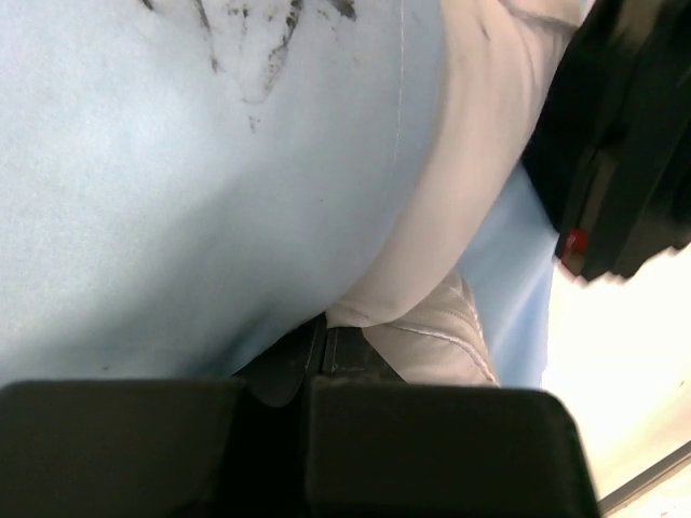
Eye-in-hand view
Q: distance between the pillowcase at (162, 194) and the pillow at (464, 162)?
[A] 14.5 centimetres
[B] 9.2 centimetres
B

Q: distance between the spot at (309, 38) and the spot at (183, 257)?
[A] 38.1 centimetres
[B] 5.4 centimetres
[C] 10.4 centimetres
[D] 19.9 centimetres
B

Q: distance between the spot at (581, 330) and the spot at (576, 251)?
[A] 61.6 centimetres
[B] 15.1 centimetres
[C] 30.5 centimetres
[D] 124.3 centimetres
B

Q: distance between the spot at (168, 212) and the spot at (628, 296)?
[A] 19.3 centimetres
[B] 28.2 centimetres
B

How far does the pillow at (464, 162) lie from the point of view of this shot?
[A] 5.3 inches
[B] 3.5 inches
A

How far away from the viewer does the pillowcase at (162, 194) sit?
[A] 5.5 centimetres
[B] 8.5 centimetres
B

